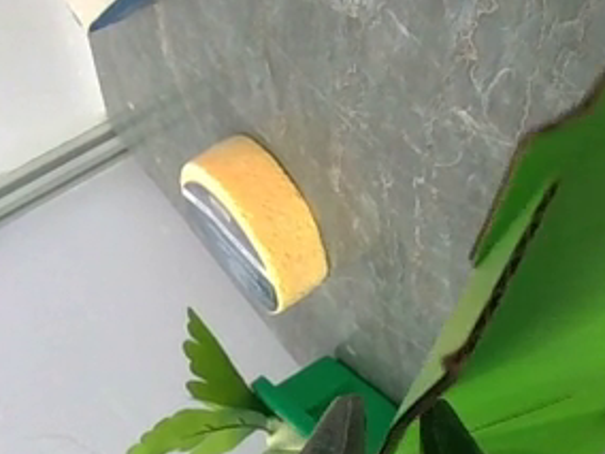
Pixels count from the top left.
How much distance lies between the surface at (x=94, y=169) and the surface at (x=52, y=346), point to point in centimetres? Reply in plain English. About 17.9 cm, straight-line.
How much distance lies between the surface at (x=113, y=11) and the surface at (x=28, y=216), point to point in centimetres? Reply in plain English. About 37.0 cm, straight-line.
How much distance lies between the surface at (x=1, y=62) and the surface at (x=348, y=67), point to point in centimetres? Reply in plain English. About 41.7 cm, straight-line.
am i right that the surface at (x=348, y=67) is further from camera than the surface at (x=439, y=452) Yes.
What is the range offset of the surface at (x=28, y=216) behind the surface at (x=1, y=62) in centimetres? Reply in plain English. 13.2 cm farther.
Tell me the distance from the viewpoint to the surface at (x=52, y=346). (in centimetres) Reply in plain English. It's roughly 77.2 cm from the lens.
